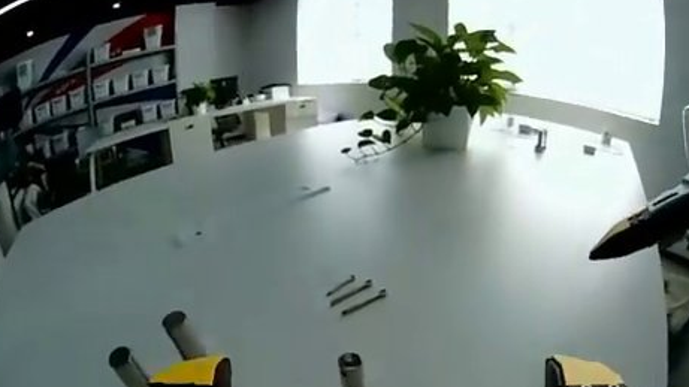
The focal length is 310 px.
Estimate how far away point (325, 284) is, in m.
0.33
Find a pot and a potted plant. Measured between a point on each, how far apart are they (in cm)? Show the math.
Pot: pixel (446, 132), depth ≈ 80.9 cm
Potted plant: pixel (446, 82), depth ≈ 74.7 cm
Offset across the image ≈ 12.0 cm
Depth offset = 80.9 - 74.7 = 6.2 cm
Straight-line distance = √(offset across the image² + depth offset²) = √(12.0² + 6.2²) = 13.5 cm
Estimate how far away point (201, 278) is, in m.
0.33
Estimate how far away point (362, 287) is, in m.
0.32
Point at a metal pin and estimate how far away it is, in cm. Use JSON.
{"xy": [383, 292], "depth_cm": 31.1}
